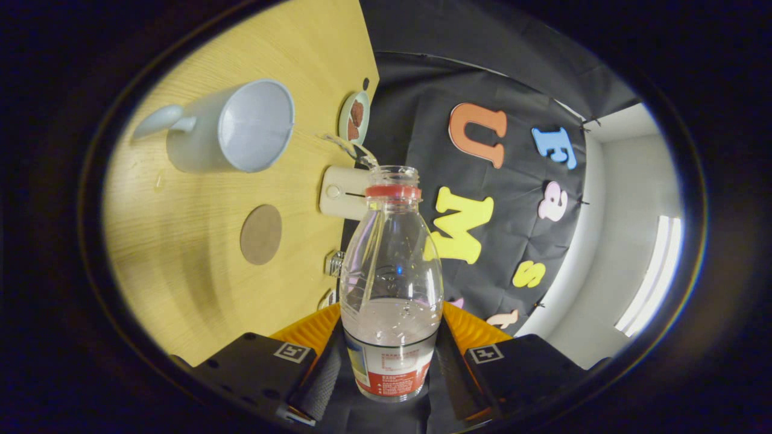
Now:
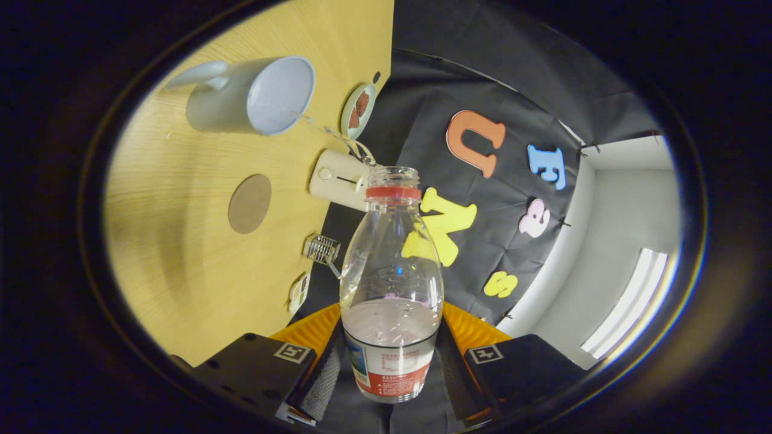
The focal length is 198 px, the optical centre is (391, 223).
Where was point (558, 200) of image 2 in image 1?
[572, 179]
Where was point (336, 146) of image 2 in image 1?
[339, 161]
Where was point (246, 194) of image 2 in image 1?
[255, 226]
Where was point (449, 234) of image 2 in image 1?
[469, 231]
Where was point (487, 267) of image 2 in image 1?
[513, 258]
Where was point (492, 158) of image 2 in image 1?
[499, 147]
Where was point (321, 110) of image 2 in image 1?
[315, 127]
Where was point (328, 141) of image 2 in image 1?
[330, 158]
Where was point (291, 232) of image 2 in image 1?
[311, 252]
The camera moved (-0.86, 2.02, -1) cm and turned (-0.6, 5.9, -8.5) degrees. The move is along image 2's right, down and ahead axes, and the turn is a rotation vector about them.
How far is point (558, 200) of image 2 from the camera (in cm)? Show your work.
Match in image 1: (572, 179)
Lens distortion: too large to triangulate
Depth by eye ≈ 91.1 cm
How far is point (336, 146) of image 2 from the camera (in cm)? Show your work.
Match in image 1: (339, 161)
Lens distortion: too large to triangulate
Depth by eye ≈ 52.3 cm
